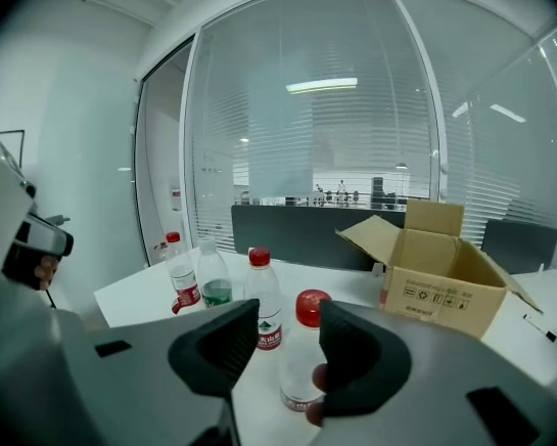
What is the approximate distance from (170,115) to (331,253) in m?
2.569

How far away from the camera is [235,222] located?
0.715m

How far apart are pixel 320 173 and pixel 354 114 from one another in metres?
0.278

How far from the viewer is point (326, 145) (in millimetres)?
568

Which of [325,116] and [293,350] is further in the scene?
[325,116]

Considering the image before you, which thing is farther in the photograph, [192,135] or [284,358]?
[192,135]

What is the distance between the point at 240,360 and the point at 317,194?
24.41 inches

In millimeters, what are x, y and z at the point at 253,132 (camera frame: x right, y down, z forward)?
(-119, -429, 669)

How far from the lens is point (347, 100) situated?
485 mm

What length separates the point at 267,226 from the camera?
2.155ft

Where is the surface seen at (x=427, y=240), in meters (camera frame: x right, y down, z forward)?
(0.434, 0.052, 0.337)

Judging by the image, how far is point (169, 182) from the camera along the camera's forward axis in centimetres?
178.2

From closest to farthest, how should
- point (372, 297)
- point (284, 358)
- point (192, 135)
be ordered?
point (284, 358) → point (372, 297) → point (192, 135)

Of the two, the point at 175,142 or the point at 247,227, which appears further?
the point at 175,142

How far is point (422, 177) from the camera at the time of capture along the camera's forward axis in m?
0.439

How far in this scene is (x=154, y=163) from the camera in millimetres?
1572

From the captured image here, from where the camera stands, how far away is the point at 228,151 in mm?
740

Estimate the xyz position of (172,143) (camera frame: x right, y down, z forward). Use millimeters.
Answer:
(-1457, -1078, 1749)

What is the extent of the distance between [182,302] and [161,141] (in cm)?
219.4

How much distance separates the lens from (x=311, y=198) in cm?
64.2

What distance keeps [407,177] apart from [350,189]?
0.761 feet

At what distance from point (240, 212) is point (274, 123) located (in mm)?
432

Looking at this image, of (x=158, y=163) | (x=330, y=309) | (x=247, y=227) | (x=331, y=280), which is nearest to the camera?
(x=330, y=309)
